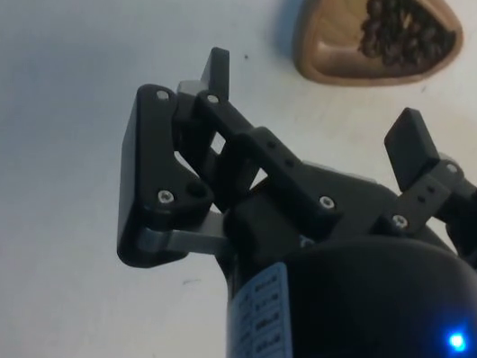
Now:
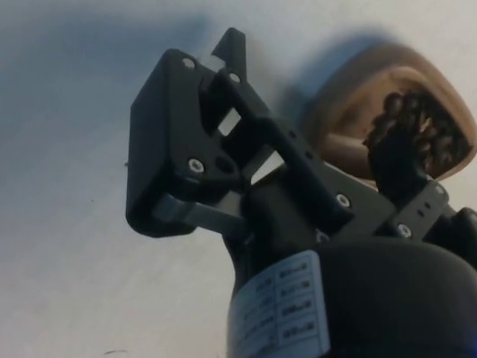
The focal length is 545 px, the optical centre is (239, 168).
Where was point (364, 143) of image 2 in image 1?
[358, 49]
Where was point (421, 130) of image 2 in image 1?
[405, 26]
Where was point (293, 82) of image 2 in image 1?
[281, 2]
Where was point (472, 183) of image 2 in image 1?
out of view
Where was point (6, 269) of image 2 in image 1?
[87, 207]
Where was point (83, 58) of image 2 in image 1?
[106, 10]
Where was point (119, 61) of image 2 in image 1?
[134, 8]
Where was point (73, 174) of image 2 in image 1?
[120, 114]
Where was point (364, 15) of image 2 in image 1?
out of view
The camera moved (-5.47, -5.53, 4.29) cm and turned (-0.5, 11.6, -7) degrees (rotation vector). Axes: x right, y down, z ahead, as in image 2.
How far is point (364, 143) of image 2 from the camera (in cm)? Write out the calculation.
Same point in image 1: (358, 49)
Lens distortion: small
Without the rotation = (358, 49) rotated by (0.5, -11.6, 7) degrees = (260, 55)
Parallax in x = 260 - 364 = -104 px
Pixels from centre = 260 - 239 = 21 px
Depth = (focal length * move right - pixels from centre * move ahead) / parallax = (545 * (-5.47) - 21 * 4.29) / (-104) = (-2981.15 - 90.09) / (-104) = -3071.24 / (-104) = 29.5 cm
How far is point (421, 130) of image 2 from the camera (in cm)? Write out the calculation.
Same point in image 1: (405, 26)
Lens distortion: small
Without the rotation = (405, 26) rotated by (0.5, -11.6, 7) degrees = (306, 41)
Parallax in x = 306 - 421 = -115 px
Pixels from centre = 306 - 239 = 67 px
Depth = (focal length * move right - pixels from centre * move ahead) / parallax = (545 * (-5.47) - 67 * 4.29) / (-115) = (-2981.15 - 287.43) / (-115) = -3268.58 / (-115) = 28.4 cm
